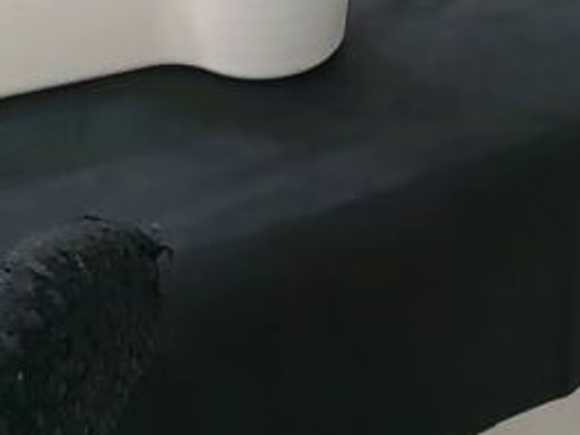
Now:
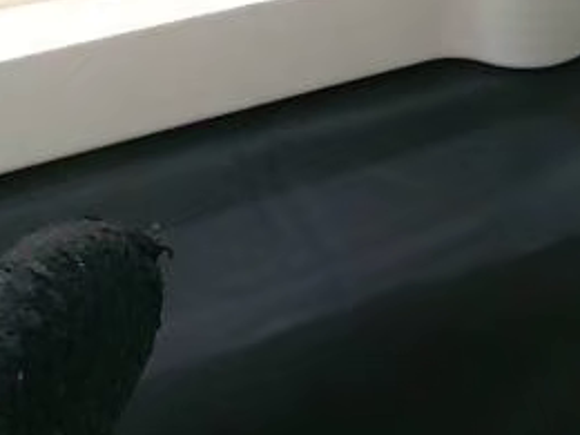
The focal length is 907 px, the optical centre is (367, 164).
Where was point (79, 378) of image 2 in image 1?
on the gripper
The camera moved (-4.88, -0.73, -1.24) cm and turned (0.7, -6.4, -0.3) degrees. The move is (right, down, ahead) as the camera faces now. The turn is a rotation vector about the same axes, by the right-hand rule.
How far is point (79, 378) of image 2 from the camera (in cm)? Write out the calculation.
Match in image 1: it moves with the camera, so can't triangulate
Depth by eye ≈ 8.0 cm
